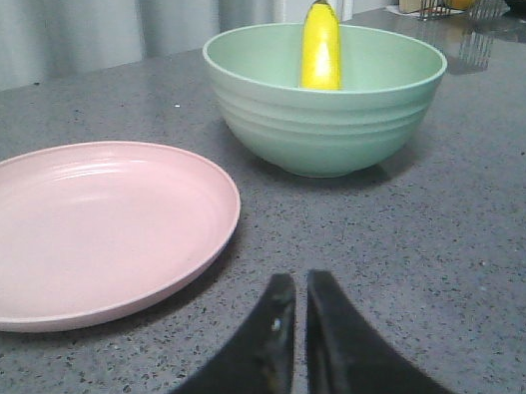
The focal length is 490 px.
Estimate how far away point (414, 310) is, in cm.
29.0
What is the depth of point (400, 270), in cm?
32.0
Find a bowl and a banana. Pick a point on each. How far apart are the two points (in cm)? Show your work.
Bowl: pixel (311, 132), depth ≈ 33.8 cm
Banana: pixel (320, 41), depth ≈ 45.4 cm
Gap across the image ≈ 9.8 cm
Depth gap = 45.4 - 33.8 = 11.6 cm
Distance = √(gap across the image² + depth gap²) = √(9.8² + 11.6²) = 15.2 cm
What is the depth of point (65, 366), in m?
0.25
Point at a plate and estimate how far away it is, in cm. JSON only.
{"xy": [98, 228], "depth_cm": 34.0}
